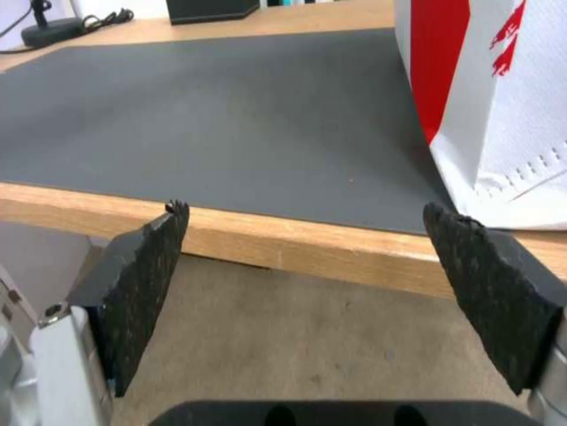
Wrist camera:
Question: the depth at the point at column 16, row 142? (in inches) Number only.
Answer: 13.7

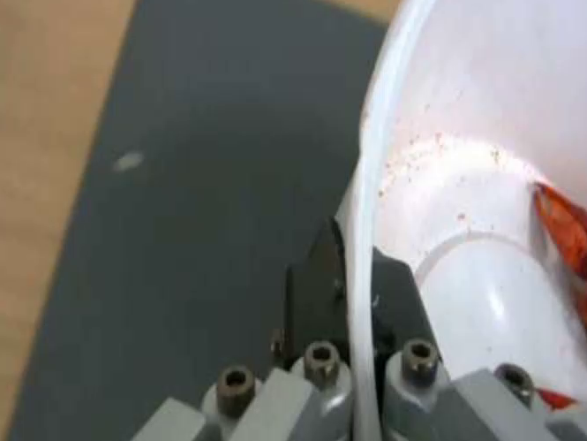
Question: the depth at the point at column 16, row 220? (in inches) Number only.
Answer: 9.4

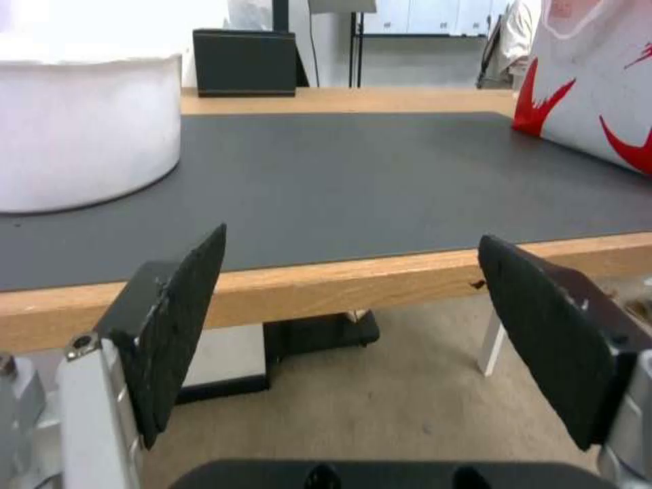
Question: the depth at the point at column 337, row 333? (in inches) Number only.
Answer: 52.4

